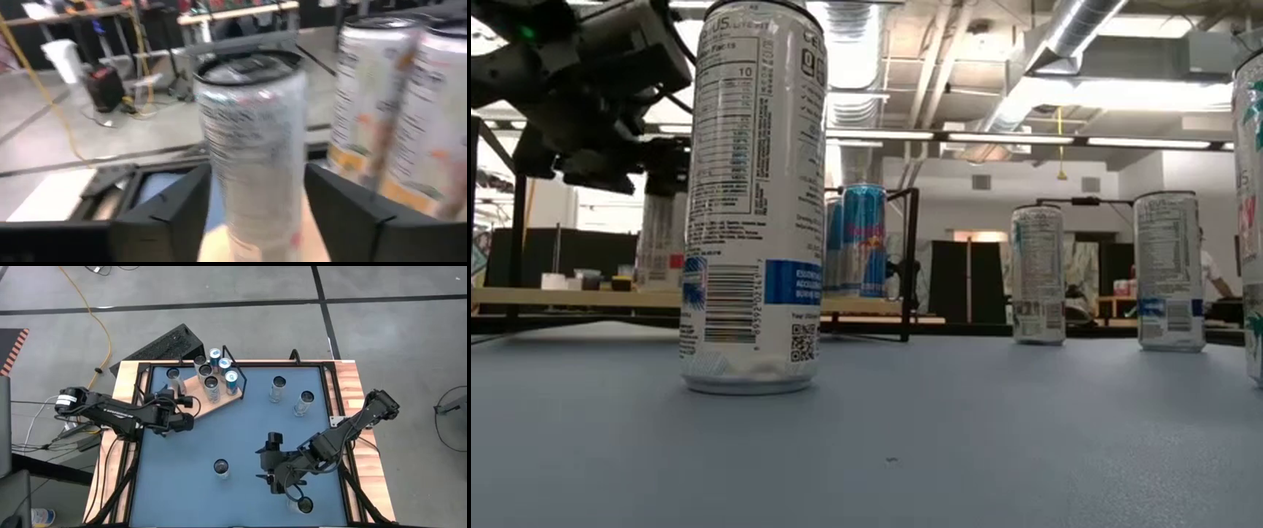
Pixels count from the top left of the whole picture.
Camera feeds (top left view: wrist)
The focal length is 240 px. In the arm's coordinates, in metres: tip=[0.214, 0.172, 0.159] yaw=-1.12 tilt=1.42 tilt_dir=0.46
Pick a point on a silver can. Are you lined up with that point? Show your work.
Silver can: at (251, 146)
Going straight down, the gripper lands at: (257, 174)
Gap right in the image ≈ -0.002 m
Gap up in the image ≈ 0.000 m
Image right, in the arm's axes = (cos(yaw), sin(yaw)) = (cos(-1.12), sin(-1.12)) = (0.436, -0.900)
Image up, in the arm's axes = (-sin(yaw), cos(yaw)) = (0.900, 0.436)
Move = gap right · image right + gap up · image up = -0.002 · (0.436, -0.900) + 0.000 · (0.900, 0.436) = (-0.001, 0.002) m
New position = tip + move = (0.214, 0.172) + (-0.001, 0.002) = (0.213, 0.174) m
Distance to move = √((-0.001)² + 0.002²) = 0.002 m
Lined up (within 0.02 m)? 0.002 < 0.02, so yes
